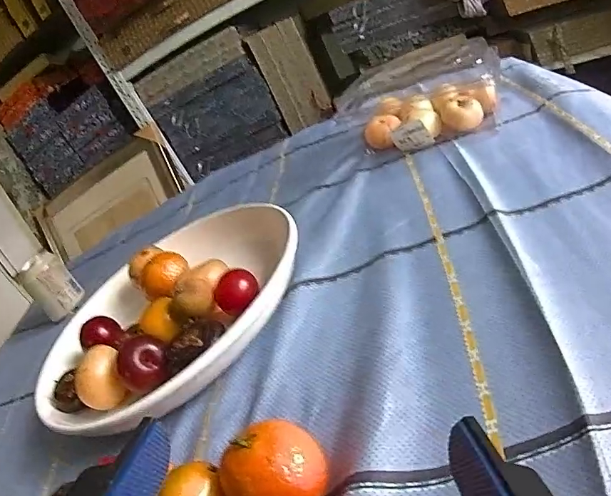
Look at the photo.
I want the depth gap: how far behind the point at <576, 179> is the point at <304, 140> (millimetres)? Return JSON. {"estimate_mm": 343}
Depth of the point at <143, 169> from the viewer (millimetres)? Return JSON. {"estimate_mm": 1383}
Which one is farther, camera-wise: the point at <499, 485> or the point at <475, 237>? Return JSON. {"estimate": "point at <475, 237>"}
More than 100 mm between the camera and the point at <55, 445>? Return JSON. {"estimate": true}
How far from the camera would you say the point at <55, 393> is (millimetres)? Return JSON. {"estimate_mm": 286}
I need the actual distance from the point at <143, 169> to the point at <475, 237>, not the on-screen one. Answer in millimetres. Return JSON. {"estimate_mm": 1317}
